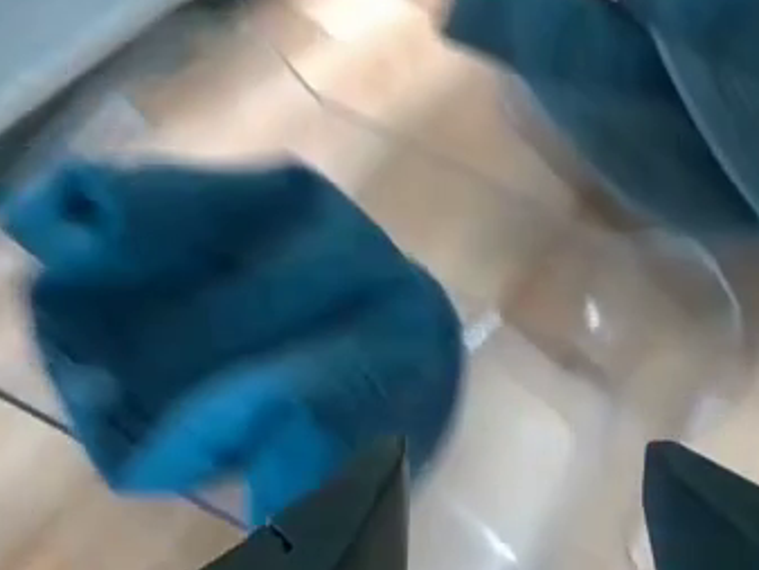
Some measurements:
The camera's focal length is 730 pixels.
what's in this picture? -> A blurry wrist-camera view of crumpled blue fabric over a light tan tiled surface, with more blue material at the top right, something clear and shiny on the right, and dark gripper fingers at the bottom.
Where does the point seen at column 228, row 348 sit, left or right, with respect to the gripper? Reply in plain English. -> Left, that's it.
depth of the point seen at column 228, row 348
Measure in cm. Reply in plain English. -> Depth: 25.7 centimetres.
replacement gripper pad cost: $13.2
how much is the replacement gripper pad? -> $13.2
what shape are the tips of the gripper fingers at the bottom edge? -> angular and pointed
